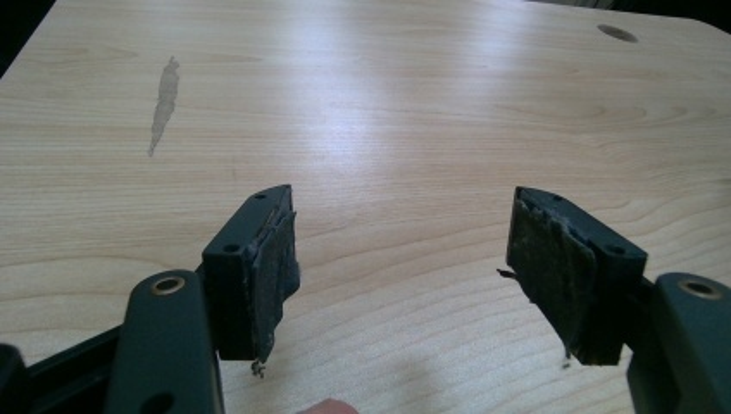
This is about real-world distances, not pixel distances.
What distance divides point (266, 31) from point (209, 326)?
26.1 cm

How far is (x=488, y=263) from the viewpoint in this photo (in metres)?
0.157

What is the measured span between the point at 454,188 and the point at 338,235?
0.068 metres

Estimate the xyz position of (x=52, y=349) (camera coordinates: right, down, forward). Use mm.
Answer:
(-88, 40, 104)

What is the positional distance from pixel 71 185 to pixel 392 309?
0.434 ft

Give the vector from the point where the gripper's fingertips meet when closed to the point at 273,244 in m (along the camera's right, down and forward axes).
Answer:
(-0.029, 0.006, -0.033)

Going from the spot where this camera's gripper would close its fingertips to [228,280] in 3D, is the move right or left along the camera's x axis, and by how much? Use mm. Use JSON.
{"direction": "left", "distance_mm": 34}

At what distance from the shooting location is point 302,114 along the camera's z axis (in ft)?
0.676

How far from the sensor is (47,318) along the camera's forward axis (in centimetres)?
11.0

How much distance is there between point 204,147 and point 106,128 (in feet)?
0.147

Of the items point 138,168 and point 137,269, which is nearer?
point 137,269

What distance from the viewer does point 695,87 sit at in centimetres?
36.1

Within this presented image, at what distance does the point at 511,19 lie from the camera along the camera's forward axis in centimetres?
39.9

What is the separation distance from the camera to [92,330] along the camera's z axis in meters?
0.110

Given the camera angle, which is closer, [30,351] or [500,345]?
[30,351]

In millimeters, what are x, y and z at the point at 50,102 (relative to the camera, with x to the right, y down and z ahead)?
(-149, -49, 175)

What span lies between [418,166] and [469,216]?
0.125 ft

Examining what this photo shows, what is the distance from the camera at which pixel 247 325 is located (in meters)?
0.070

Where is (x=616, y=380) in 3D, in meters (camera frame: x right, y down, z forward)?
(0.087, 0.060, 0.128)

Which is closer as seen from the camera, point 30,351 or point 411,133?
point 30,351

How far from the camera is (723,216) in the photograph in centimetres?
21.3

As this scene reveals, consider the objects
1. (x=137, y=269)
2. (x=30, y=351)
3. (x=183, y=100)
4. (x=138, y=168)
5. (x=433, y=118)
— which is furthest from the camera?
(x=433, y=118)

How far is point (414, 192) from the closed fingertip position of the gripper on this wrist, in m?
0.069

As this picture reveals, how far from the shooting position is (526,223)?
0.301 feet

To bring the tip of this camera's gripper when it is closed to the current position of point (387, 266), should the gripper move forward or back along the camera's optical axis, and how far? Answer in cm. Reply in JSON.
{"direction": "forward", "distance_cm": 3.5}

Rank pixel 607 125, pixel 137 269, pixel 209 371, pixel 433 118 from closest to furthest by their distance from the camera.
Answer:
pixel 209 371 → pixel 137 269 → pixel 433 118 → pixel 607 125

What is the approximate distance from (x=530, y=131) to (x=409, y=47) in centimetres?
12.1
